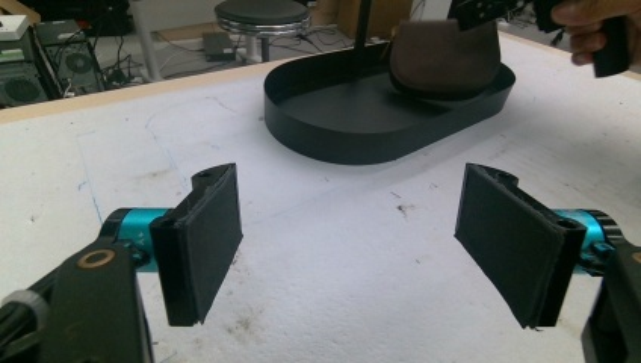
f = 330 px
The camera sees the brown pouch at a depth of 31.7cm.
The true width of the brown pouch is 7.4cm.
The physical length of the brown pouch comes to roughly 10.4cm.
